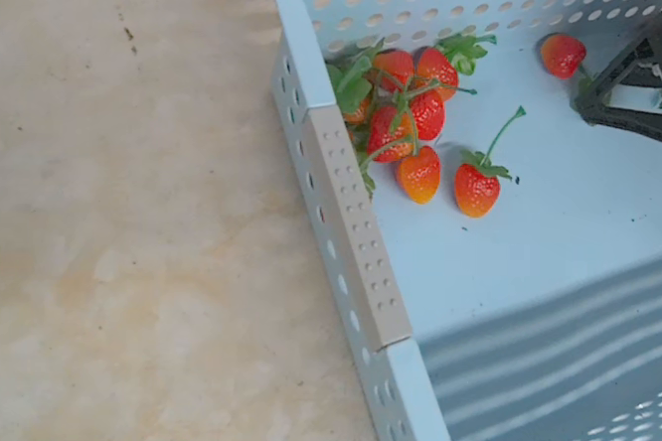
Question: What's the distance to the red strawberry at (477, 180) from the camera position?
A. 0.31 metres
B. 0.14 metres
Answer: A

